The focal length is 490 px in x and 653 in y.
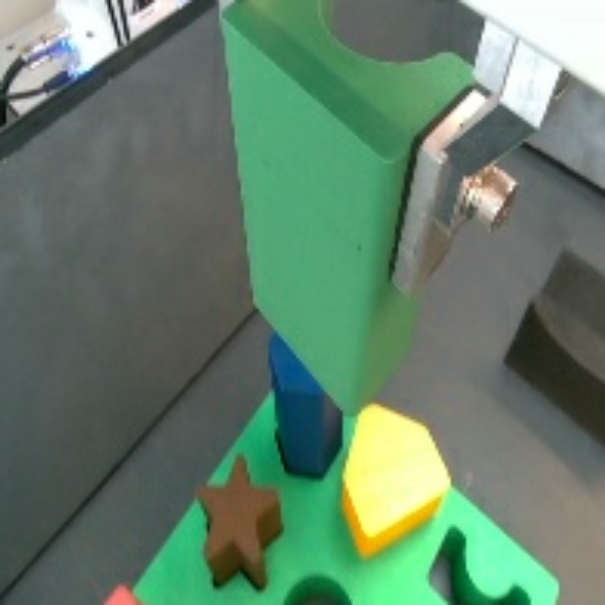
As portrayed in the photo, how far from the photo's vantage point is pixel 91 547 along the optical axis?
0.400 m

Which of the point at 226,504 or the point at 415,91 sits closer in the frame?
the point at 415,91

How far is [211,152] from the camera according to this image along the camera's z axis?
0.462 metres

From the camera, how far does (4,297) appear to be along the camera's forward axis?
1.231ft

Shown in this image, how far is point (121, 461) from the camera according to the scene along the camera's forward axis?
1.420 feet

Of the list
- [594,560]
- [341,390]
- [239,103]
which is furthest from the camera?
[594,560]

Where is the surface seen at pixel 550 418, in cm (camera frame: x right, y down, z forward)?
(22.6, 7.9, 44.1)

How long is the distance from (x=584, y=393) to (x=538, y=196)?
8.57 inches

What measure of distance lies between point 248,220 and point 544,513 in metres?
0.348

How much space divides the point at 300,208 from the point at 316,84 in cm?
3.3

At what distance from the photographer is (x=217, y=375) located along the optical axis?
469 mm

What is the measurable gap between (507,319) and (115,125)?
1.308ft

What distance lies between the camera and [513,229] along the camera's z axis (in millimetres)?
542

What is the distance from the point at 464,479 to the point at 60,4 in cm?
63.8

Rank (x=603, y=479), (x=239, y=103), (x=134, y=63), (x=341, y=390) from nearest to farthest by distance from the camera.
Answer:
(x=239, y=103) → (x=341, y=390) → (x=603, y=479) → (x=134, y=63)

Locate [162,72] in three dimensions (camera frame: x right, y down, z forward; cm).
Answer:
(-12.8, -15.7, 43.2)

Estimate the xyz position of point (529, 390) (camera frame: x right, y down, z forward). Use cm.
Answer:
(21.3, 6.2, 45.3)

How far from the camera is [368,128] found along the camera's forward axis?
0.115 metres

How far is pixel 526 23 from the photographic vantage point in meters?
0.068

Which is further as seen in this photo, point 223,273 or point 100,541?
point 223,273

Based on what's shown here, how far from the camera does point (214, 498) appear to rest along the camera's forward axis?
31.5cm

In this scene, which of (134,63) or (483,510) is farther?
(134,63)

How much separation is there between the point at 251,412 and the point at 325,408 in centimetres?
16.3
